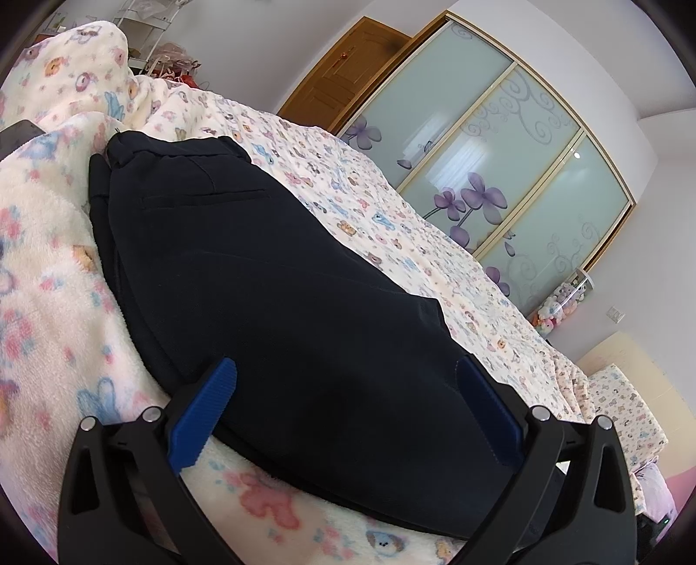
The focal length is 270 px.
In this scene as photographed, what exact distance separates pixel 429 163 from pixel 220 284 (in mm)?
2156

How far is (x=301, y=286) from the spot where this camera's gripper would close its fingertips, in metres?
0.057

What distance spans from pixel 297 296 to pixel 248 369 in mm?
57

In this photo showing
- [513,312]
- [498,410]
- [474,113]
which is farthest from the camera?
[474,113]

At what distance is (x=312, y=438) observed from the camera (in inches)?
4.44

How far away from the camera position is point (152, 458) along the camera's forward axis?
0.140 feet

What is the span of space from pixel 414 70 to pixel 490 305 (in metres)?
2.045

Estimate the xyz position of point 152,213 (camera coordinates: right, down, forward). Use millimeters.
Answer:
(-113, -42, 122)

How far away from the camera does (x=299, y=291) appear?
0.162 meters

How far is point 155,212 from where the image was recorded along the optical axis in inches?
4.86

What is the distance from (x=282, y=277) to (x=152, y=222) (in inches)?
3.47

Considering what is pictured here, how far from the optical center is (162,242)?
0.120 m

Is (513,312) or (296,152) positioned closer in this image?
(296,152)

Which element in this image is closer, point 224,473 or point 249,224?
point 224,473

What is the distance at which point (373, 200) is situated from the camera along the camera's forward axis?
65.8 cm

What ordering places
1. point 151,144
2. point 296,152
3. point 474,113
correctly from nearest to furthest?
point 151,144, point 296,152, point 474,113

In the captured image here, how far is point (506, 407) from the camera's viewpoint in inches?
2.59

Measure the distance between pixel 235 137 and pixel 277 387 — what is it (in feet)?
1.161

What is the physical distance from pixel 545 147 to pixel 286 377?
248.5cm

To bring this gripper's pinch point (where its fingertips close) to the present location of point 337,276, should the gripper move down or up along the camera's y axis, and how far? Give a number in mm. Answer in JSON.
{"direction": "up", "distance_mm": 41}

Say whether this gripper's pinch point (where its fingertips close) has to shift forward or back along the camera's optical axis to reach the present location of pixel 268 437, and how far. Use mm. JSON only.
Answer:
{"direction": "back", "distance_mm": 30}

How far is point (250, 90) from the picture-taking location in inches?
79.82

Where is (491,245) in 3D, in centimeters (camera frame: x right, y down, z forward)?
(118.9, -31.9, 195.7)

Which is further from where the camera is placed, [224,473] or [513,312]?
[513,312]

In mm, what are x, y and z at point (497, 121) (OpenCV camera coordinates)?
(1216, -1324, 1611)

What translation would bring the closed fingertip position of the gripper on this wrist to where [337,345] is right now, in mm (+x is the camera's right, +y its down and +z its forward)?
(-5, 1, 26)

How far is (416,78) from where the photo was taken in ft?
5.555
